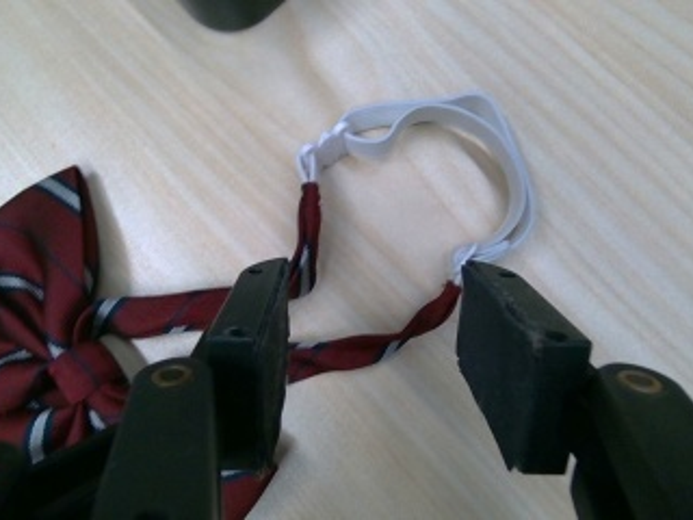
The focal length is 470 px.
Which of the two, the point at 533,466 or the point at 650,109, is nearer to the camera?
the point at 533,466

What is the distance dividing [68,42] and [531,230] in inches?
6.82

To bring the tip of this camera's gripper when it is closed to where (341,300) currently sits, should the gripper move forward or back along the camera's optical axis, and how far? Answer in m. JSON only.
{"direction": "forward", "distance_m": 0.040}

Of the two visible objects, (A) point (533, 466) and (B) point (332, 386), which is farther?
(B) point (332, 386)

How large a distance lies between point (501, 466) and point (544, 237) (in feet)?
0.240

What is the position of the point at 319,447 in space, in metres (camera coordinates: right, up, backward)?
(-0.009, -0.059, -0.149)

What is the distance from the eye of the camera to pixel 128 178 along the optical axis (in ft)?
0.520

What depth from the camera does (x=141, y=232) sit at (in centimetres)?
15.7

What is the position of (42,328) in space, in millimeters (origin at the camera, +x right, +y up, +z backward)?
(-93, -21, -139)

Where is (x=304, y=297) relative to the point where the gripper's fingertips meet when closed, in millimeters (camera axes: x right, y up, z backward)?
(-18, -6, -41)

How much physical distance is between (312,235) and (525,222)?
0.068 m

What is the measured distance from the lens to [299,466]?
14.8 cm

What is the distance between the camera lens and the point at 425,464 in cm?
14.7

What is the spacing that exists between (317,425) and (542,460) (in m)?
0.088

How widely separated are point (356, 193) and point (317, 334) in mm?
48

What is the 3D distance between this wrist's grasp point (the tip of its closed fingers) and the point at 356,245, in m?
0.043

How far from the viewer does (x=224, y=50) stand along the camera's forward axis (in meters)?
0.162

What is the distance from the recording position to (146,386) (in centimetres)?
6.5

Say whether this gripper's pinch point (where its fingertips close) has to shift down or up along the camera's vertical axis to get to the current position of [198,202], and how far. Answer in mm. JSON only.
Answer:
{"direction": "up", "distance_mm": 26}

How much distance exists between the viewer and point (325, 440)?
0.488 ft

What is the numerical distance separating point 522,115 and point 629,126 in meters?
0.034

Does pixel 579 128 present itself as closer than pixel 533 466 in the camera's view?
No

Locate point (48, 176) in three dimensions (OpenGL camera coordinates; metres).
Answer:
(-0.099, 0.028, -0.152)

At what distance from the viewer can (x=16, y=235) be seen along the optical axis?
0.149 m

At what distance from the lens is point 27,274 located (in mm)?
149
